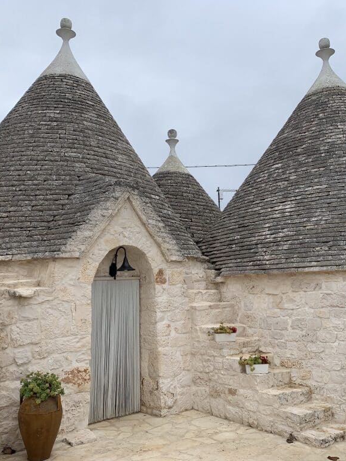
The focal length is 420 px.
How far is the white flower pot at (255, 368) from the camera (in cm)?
659.0
